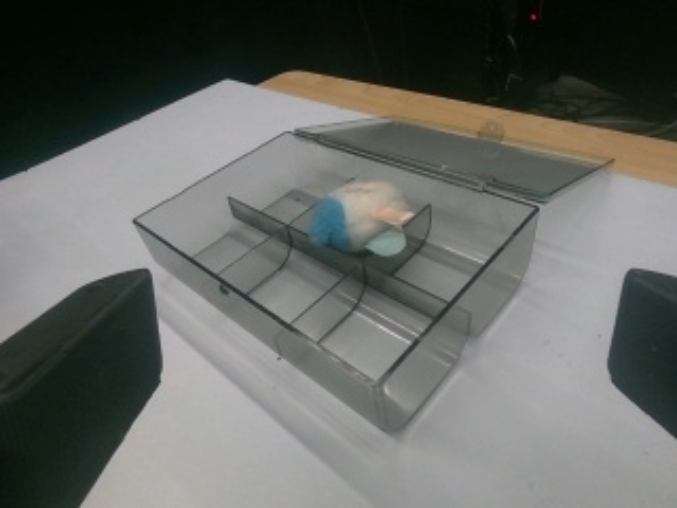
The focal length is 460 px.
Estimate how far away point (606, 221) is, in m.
0.273
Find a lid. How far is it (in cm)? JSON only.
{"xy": [483, 164], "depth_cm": 32.8}
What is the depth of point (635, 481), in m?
0.162
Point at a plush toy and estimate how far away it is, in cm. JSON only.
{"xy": [360, 214], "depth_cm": 23.7}
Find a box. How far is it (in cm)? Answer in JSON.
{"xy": [367, 316], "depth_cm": 23.9}
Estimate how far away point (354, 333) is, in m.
0.231
